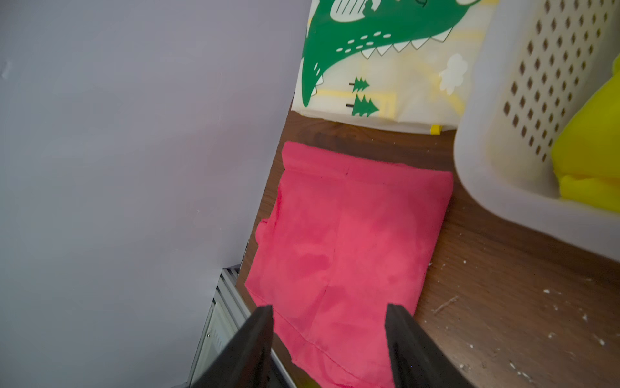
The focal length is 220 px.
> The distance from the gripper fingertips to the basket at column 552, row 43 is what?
~19.3 centimetres
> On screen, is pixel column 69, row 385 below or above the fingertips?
below
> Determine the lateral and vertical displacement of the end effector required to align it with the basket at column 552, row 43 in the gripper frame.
right 13.4 centimetres, up 10.5 centimetres
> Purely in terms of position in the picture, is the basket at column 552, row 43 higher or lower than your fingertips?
higher
